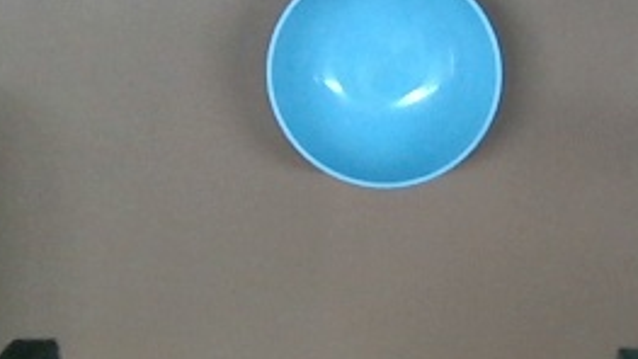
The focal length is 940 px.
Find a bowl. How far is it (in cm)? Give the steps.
Position in the image: (382, 57)
Opposite edges: (268, 73), (500, 73)
Apparent size = 500 - 268 = 232 px
Physical size ≈ 13.9 cm
Depth = focal length · physical size / apparent size = 940 · 13.9 / 232 = 56.3 cm
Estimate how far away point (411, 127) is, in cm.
58.4
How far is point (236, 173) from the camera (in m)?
0.612
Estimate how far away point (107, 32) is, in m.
0.597
